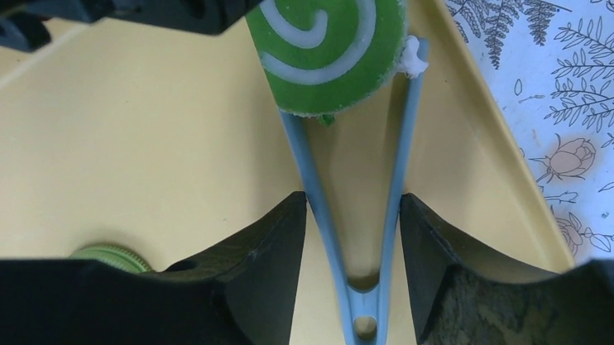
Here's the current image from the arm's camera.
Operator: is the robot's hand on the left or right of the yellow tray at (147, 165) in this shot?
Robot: right
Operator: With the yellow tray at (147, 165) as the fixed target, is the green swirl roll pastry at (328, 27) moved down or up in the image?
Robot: down
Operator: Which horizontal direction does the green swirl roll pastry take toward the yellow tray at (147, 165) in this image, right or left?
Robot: left
